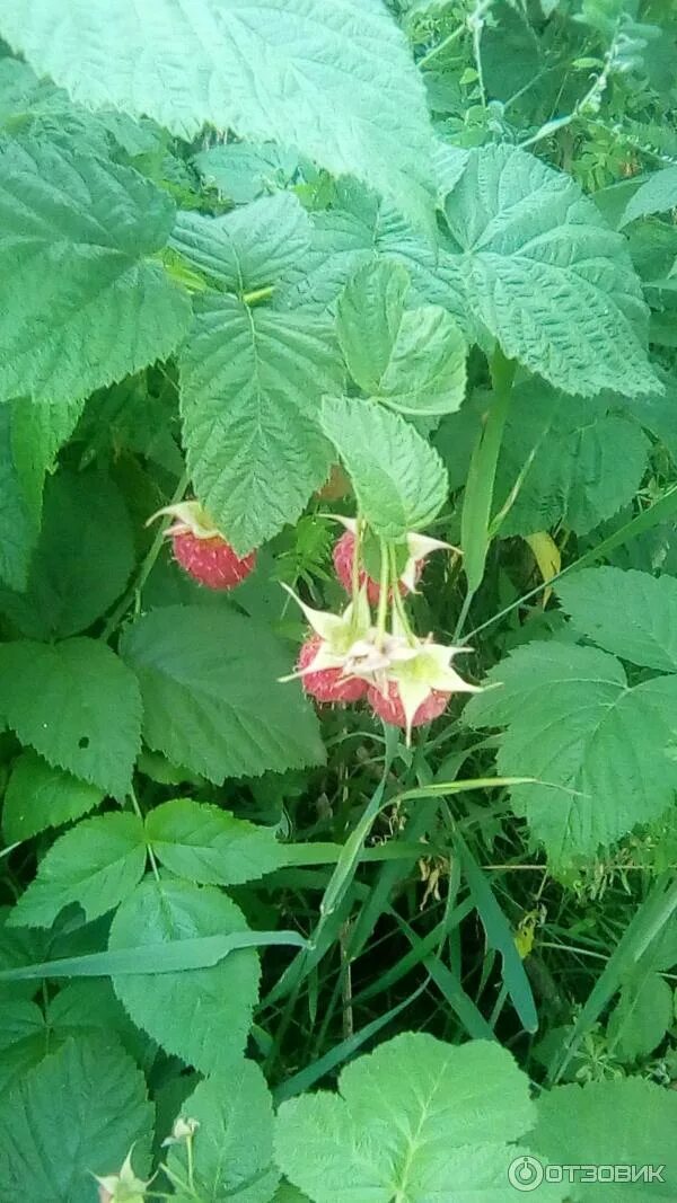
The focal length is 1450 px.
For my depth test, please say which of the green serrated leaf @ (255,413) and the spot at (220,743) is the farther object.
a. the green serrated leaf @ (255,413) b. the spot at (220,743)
b.
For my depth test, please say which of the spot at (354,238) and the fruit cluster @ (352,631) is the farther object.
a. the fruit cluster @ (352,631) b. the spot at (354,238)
b.
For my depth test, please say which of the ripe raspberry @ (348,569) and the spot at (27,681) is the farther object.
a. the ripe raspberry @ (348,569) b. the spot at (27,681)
b.
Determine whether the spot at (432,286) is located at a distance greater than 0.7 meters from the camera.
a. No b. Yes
a.
